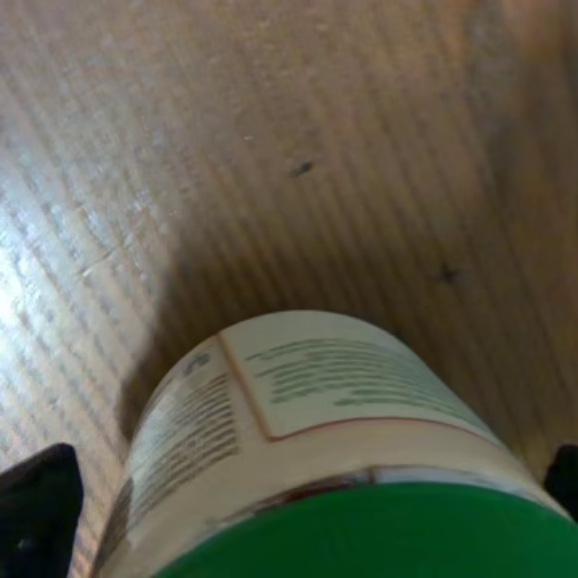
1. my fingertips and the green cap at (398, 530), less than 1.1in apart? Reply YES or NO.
NO.
